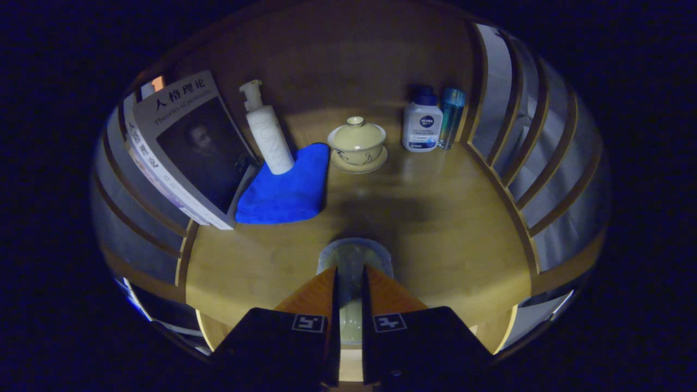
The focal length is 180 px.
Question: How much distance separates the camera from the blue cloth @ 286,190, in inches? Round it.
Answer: The depth is 9 in.

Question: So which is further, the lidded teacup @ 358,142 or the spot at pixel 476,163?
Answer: That would be the spot at pixel 476,163.

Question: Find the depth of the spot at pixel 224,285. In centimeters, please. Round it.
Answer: Estimated at 16 cm.

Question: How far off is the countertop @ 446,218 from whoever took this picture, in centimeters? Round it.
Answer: I'd estimate 20 cm.

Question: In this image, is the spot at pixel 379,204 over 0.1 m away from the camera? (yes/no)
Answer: yes

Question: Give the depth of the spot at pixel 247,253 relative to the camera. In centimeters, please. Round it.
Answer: It's roughly 19 cm from the lens.

